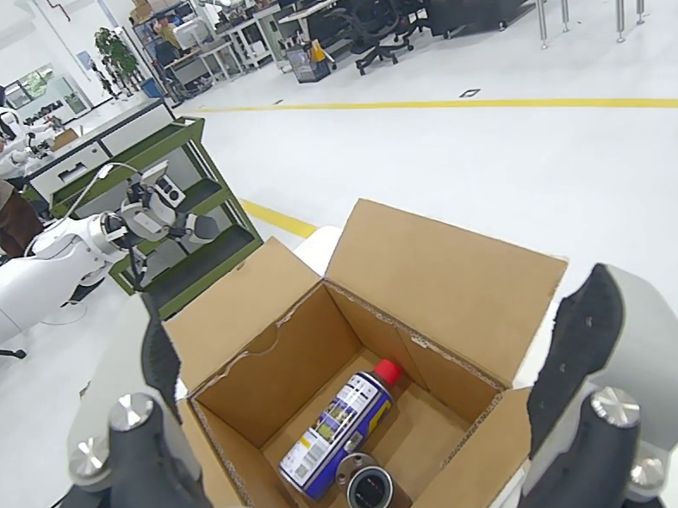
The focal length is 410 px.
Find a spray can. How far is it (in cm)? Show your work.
Position in the image: (341, 428)
Endpoints: (296, 486), (391, 361)
Size in the image = √((391 - 296)² + (486 - 361)²) = 157 px
Physical size ≈ 19.3 cm
Depth = focal length · physical size / size in the image = 410 · 19.3 / 157 = 50.4 cm
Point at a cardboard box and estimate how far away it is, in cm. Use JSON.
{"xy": [440, 281], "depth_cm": 42.6}
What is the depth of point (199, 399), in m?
0.514
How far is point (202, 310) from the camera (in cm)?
58.1
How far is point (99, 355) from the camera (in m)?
2.128
